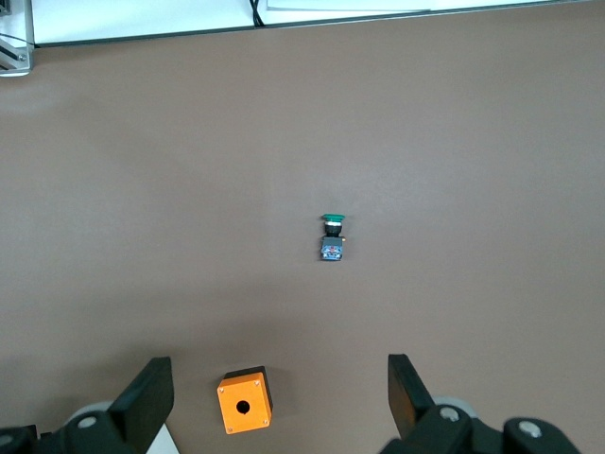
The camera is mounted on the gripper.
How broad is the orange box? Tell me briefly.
Roughly 3.2 in.

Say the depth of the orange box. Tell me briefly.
Somewhere near 23.3 in.

